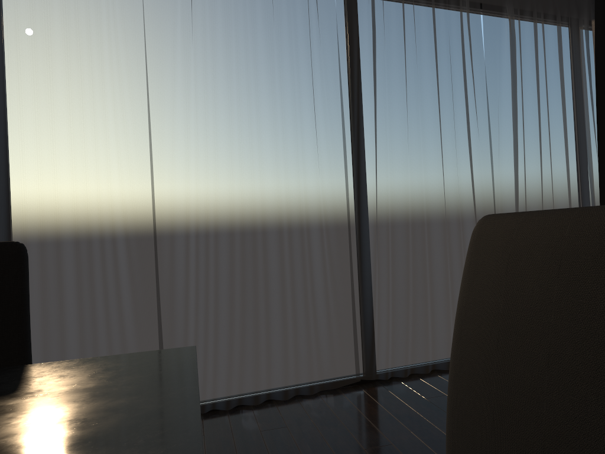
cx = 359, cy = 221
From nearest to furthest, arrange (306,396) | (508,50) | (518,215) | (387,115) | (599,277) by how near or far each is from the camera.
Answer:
(599,277) → (518,215) → (306,396) → (387,115) → (508,50)

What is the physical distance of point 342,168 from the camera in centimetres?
314

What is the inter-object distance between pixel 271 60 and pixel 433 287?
68.2 inches

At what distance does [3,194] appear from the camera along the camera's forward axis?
245 cm

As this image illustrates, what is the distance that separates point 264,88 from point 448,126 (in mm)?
1249

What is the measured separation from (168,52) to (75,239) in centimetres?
109

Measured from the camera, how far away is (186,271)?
2720 mm

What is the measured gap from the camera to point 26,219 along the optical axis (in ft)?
8.11

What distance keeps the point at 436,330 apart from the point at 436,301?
186 millimetres

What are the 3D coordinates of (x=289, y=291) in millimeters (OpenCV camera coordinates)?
(-404, 404, 3003)

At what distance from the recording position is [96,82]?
8.61ft

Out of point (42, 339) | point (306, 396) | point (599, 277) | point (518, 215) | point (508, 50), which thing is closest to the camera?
point (599, 277)

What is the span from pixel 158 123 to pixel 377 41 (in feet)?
4.73

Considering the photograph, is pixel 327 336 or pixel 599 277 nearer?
pixel 599 277

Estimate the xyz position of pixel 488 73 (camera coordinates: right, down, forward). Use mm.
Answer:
(896, -1035, 3617)

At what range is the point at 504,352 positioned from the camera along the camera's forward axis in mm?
638

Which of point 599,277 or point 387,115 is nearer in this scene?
point 599,277

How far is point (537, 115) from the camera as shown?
373 centimetres

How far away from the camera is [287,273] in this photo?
117 inches

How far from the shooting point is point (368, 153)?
10.5 ft

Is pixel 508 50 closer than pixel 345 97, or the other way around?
pixel 345 97

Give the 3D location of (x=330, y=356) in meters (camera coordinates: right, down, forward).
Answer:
(-0.17, 0.79, 3.06)

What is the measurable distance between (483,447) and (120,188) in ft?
8.16
